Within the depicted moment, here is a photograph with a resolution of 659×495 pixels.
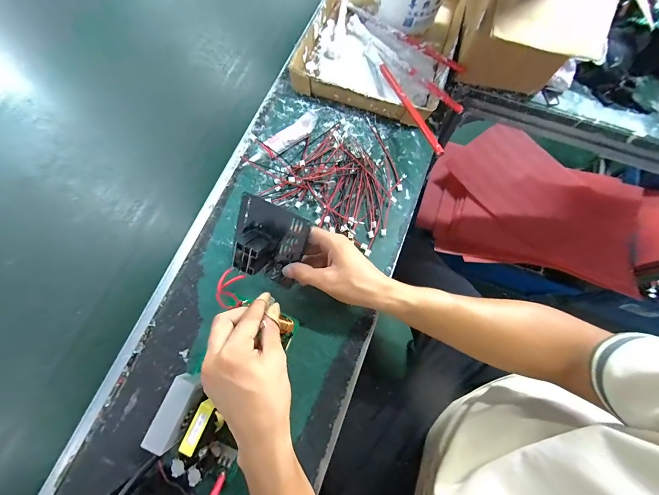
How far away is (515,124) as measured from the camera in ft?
1.69

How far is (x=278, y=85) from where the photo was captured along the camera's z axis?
18.72 inches

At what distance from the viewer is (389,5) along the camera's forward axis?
1.569 ft

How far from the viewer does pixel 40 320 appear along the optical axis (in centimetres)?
101.6

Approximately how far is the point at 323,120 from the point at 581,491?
50.8 centimetres

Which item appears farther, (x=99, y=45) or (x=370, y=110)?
(x=99, y=45)

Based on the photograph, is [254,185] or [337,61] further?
[337,61]

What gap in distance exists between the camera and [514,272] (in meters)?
0.83

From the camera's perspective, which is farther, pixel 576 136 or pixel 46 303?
pixel 46 303

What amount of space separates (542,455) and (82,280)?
4.794ft

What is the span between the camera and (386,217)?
0.40 metres

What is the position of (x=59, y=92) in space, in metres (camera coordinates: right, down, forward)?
(-1.188, -0.682, 1.221)

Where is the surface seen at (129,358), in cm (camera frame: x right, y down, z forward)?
(-25.6, 14.2, 35.5)

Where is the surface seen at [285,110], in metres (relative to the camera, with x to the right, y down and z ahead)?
(-0.072, -0.227, 0.459)

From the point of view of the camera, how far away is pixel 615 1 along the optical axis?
0.33 meters

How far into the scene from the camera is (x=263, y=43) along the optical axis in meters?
1.35

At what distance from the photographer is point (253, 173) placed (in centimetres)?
42.1

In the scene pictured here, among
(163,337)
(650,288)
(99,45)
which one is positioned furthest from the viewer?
(99,45)

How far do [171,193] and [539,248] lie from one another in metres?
1.85

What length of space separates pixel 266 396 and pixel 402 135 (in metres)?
0.41

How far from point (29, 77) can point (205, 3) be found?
785mm

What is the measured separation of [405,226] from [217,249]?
26.8 centimetres

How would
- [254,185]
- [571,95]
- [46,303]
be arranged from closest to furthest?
[254,185] < [571,95] < [46,303]
